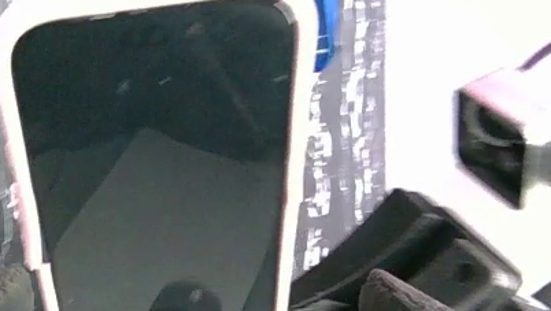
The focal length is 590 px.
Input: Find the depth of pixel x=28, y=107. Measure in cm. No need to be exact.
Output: about 13 centimetres
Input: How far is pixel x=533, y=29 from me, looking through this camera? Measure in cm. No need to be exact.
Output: about 73 centimetres
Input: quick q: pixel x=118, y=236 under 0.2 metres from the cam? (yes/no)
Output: yes
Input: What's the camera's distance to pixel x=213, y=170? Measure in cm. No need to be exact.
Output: about 16 centimetres
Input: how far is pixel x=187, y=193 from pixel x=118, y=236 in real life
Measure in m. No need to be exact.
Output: about 0.02 metres
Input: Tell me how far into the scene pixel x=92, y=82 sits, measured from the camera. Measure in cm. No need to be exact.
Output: about 13 centimetres
